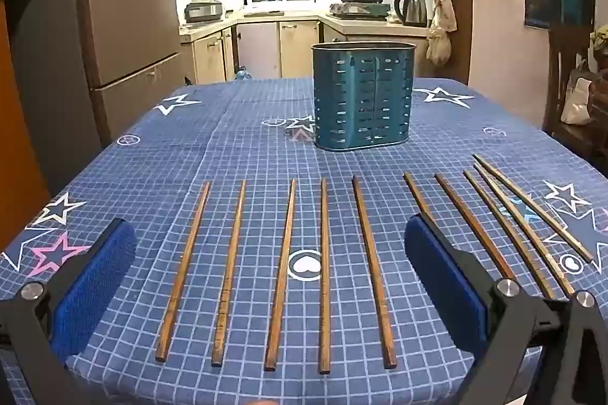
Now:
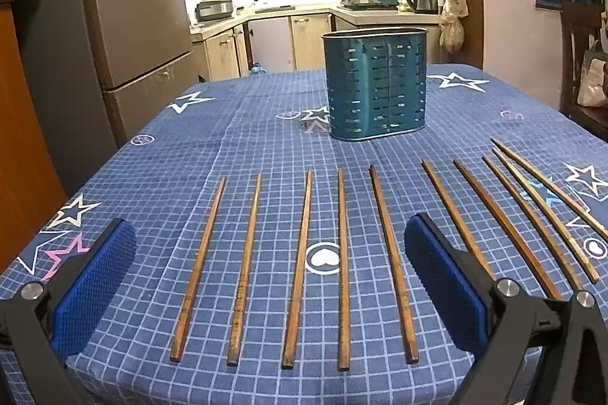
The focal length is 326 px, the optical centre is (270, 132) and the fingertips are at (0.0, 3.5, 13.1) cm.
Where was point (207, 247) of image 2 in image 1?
[191, 250]
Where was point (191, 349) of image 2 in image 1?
[176, 350]
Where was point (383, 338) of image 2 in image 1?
[362, 343]
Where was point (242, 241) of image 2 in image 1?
[226, 246]
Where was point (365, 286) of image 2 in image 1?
[345, 293]
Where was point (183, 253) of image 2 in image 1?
[168, 255]
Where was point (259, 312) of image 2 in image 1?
[243, 315]
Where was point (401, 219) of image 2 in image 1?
[381, 230]
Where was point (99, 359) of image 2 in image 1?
[86, 358]
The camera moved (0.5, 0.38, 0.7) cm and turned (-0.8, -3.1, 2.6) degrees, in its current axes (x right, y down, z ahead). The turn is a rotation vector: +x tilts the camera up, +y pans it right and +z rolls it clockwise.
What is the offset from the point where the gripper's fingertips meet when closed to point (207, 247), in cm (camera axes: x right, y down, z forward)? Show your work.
Same point in image 1: (191, 250)
Lens distortion: small
With the camera's turn undone = (191, 250) rotated by (0.8, 3.1, -2.6) degrees = (215, 247)
Shift in x = 215 − 207 = 8 px, too small to triangulate
Depth ≈ 27.4 cm
Right of the camera ≈ -5.6 cm
Down from the camera ≈ 10.3 cm
From the fingertips = (right, down, depth) − fingertips = (-5.6, 10.3, 27.4) − (0.0, 3.5, 13.1) = (-5.6, 6.8, 14.3) cm
Between the fingers? no
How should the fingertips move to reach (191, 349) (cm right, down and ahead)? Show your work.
Same point in image 1: (176, 350)
Lens distortion: too large to triangulate
Depth ≈ 17.6 cm
Right of the camera ≈ -5.2 cm
Down from the camera ≈ 14.4 cm
From the fingertips = (right, down, depth) − fingertips = (-5.2, 14.4, 17.6) − (0.0, 3.5, 13.1) = (-5.2, 10.9, 4.5) cm
Between the fingers? no
